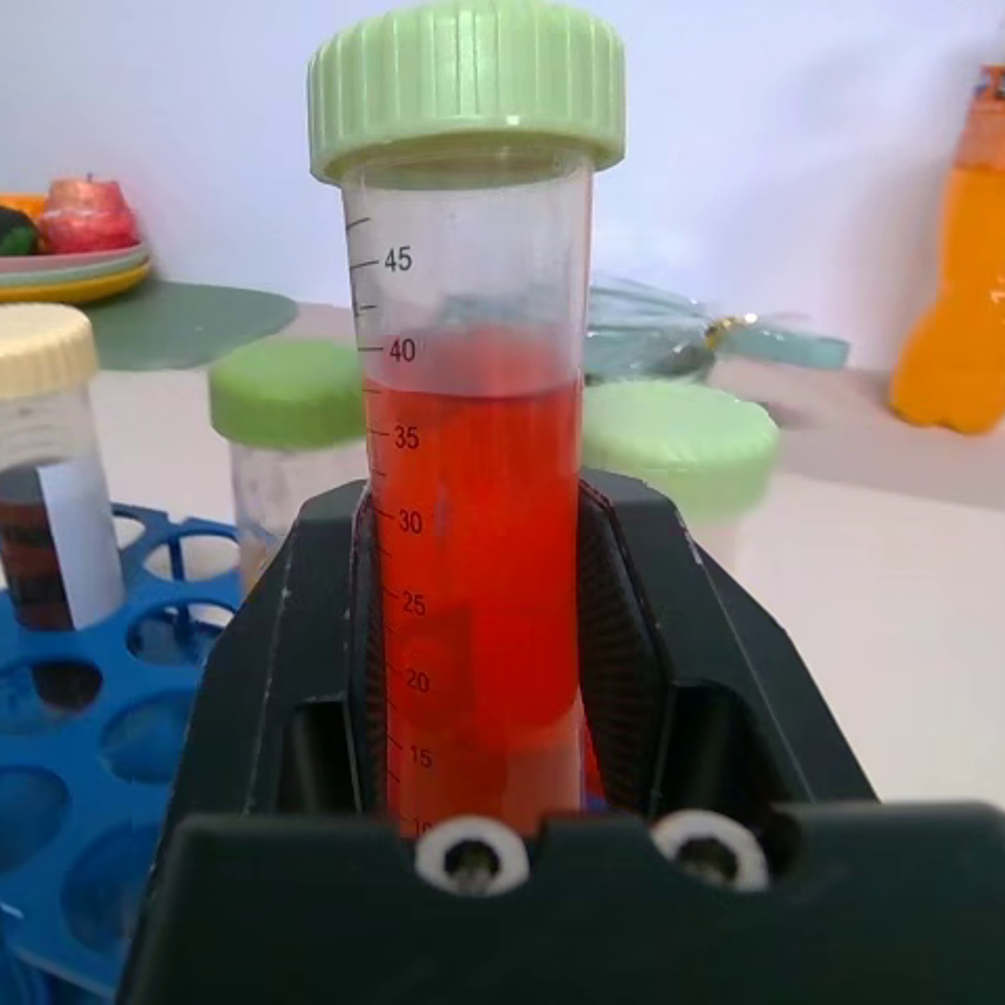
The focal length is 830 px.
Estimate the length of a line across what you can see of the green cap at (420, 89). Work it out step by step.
True span ~ 3.0 cm
Endpoints: (308, 95), (623, 80)
Apparent span = sqrt((623 - 308)**2 + (95 - 80)**2) = 315 px
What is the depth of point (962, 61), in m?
0.438
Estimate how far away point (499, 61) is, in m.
0.071
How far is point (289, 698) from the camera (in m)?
0.065
